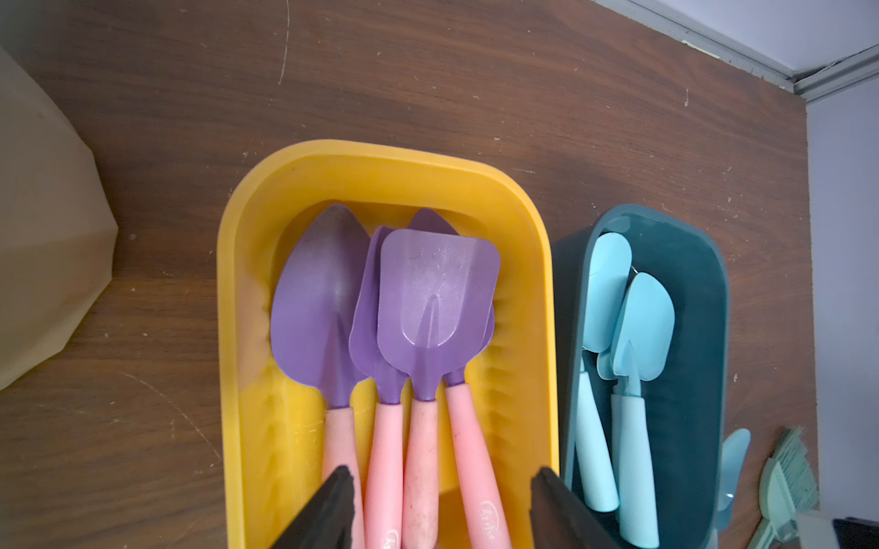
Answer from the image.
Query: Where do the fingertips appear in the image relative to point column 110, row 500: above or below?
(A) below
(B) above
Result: (B) above
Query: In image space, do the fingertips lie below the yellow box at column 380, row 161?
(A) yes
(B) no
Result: (A) yes
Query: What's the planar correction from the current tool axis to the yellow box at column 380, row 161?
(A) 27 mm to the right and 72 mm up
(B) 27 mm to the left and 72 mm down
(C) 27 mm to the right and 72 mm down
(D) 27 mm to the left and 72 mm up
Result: (D) 27 mm to the left and 72 mm up
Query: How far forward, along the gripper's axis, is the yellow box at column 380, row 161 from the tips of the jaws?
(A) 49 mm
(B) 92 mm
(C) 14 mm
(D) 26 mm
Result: (B) 92 mm
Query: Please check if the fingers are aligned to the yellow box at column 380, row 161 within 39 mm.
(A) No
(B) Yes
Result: (A) No
